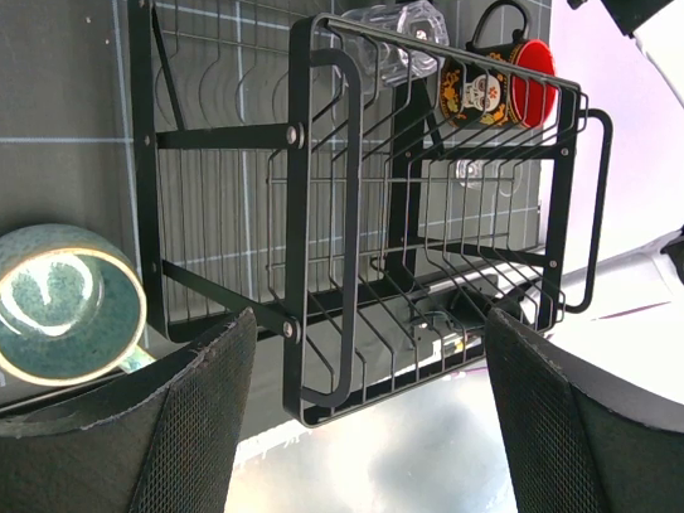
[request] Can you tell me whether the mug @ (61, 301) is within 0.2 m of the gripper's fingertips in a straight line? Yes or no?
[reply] No
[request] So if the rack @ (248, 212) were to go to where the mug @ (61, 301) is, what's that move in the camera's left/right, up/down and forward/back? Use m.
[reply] 0.112 m to the left, 0.077 m down, 0.116 m back
